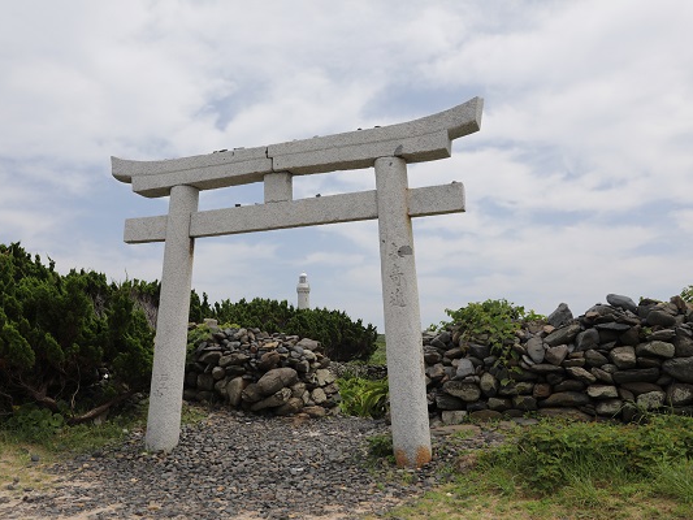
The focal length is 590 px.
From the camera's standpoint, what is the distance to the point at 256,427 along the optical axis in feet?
23.9

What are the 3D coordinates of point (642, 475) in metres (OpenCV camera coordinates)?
(2.13, 1.55, 4.31)

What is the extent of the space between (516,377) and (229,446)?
10.7 ft

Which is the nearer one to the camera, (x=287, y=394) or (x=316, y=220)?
(x=316, y=220)

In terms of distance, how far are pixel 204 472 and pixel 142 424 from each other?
1.81 meters

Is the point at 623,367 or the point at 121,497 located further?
the point at 623,367

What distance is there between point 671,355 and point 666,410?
574 millimetres

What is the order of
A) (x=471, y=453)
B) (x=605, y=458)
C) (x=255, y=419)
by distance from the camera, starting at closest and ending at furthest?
(x=605, y=458) → (x=471, y=453) → (x=255, y=419)

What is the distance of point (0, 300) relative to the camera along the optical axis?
22.4 ft

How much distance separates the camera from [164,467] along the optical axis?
19.0 ft

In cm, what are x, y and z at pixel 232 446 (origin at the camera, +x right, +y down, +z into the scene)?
(-123, 201, 639)

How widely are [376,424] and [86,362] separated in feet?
11.4

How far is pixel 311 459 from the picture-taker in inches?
230

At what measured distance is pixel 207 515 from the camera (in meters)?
4.46

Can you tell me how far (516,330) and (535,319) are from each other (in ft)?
2.52

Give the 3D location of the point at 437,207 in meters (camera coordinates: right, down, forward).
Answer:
(0.83, -0.48, 5.41)

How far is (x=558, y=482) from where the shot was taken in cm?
435

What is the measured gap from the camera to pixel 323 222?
19.0 ft

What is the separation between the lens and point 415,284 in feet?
17.7

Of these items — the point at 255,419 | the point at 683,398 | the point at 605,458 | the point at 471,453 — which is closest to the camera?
the point at 605,458

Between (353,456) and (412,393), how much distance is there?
994mm

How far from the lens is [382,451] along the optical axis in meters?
5.65

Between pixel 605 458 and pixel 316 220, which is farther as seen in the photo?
pixel 316 220
